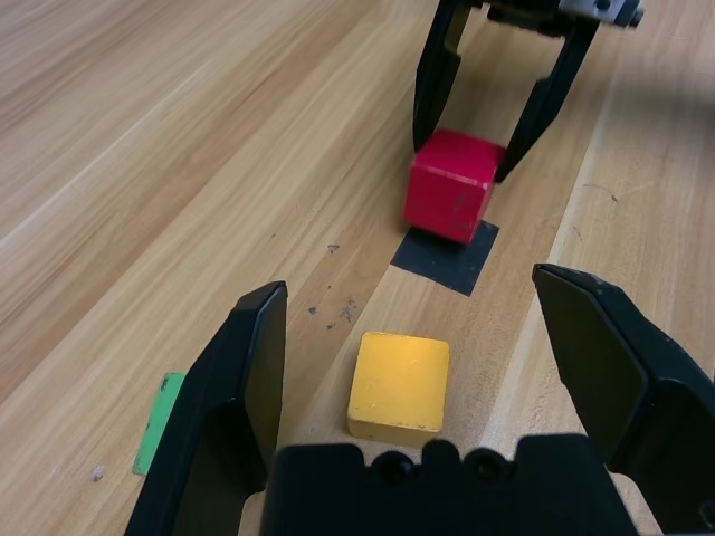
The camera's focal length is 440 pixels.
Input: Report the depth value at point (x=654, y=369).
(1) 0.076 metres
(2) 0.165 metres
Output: (1)
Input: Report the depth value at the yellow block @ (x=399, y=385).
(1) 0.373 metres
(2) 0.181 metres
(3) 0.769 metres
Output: (2)
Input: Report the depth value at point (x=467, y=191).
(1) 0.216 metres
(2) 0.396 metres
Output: (1)
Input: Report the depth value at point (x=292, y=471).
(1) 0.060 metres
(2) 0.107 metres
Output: (1)
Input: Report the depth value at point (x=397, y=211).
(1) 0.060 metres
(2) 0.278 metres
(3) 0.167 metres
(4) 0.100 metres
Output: (2)
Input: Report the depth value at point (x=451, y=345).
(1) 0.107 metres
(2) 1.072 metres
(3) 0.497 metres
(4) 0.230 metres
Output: (4)
